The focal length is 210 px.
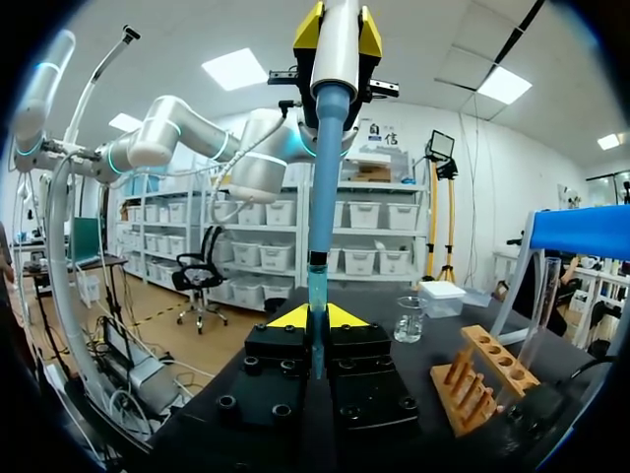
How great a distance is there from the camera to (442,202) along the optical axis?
2.131 meters

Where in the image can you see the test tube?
(315, 297)

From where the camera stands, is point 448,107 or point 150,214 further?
point 150,214

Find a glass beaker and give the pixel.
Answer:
(409, 317)

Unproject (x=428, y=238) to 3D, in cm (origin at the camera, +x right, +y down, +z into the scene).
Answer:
(98.5, 7.7, 168.4)

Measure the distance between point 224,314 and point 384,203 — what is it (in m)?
2.112

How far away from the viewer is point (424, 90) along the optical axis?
184.2 centimetres

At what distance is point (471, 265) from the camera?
6.833ft

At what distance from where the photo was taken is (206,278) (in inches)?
63.84

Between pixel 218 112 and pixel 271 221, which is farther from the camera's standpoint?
pixel 218 112

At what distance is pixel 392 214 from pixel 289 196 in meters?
1.146

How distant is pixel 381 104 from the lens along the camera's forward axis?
2.262 meters

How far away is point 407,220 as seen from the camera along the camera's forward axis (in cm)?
175.6

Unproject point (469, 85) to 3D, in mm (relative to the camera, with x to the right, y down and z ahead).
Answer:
(1730, -1672, 1465)

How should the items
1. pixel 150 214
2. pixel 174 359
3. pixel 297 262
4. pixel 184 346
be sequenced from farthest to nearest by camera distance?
pixel 150 214 → pixel 297 262 → pixel 184 346 → pixel 174 359

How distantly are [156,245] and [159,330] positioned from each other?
1.451 meters

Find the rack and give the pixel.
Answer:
(482, 378)

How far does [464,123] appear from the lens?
6.812 feet

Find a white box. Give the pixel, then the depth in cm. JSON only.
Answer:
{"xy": [440, 297], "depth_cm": 43.4}

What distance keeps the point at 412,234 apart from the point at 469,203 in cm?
114.6

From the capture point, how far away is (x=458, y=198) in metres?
2.115
